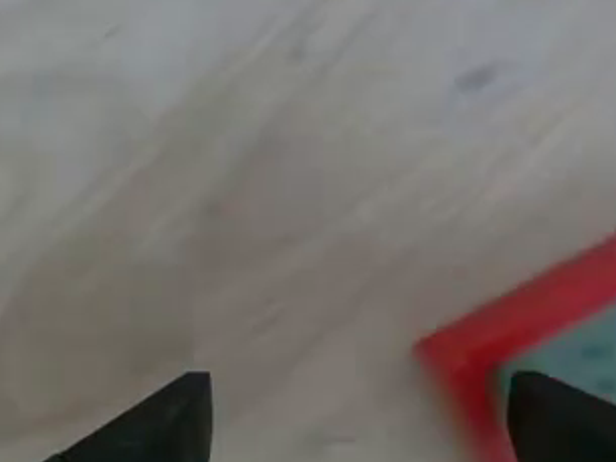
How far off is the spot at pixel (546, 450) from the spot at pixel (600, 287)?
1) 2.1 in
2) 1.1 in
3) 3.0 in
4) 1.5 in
4)
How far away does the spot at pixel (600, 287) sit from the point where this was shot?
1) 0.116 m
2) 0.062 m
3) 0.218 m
1)
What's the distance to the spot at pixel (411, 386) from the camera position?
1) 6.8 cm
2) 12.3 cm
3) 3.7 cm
2)
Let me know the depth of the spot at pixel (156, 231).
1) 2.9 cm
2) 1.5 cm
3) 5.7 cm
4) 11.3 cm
4)
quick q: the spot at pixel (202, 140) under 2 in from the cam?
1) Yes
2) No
2)
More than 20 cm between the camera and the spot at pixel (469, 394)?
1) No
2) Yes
1)
